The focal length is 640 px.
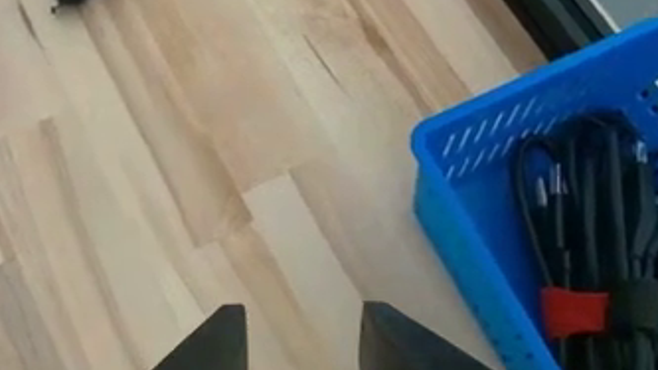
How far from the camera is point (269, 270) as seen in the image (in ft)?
0.842

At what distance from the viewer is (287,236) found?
0.862ft

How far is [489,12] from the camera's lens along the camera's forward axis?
31.6 centimetres

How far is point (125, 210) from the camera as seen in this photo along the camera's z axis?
256 millimetres

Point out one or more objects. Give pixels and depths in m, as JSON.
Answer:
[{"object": "blue basket", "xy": [459, 224], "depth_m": 0.214}]

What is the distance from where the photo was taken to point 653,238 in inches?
9.53

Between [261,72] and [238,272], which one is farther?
[261,72]

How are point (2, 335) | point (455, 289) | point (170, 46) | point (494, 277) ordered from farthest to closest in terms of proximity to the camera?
point (170, 46) → point (455, 289) → point (2, 335) → point (494, 277)

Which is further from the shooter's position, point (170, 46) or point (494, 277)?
point (170, 46)

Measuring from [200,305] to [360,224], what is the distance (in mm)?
74

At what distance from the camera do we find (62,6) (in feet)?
0.931

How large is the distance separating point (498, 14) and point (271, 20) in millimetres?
107

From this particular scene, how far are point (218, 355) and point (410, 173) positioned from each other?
20.9 centimetres

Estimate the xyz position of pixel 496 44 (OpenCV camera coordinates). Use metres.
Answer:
(0.076, -0.064, 0.310)

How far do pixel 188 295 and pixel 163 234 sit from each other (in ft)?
0.091

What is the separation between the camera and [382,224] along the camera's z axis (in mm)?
271

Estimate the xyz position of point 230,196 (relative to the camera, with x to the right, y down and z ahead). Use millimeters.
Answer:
(-42, 5, 265)

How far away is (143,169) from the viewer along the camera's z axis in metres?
0.264
